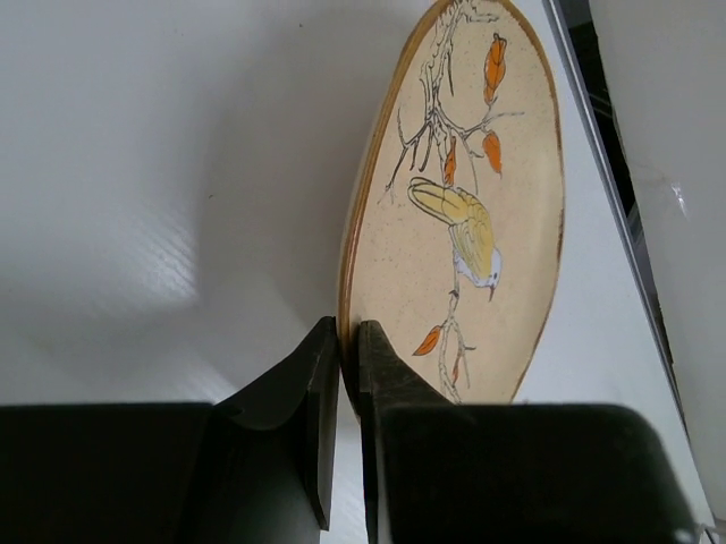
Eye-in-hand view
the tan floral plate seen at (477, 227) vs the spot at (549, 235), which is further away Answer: spot at (549, 235)
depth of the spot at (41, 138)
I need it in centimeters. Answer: 11.9
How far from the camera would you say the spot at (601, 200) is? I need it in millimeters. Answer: 355
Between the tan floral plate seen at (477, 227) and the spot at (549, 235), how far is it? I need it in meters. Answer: 0.063
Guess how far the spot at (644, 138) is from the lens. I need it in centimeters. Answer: 36.1
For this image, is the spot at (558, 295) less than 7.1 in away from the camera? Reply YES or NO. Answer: NO
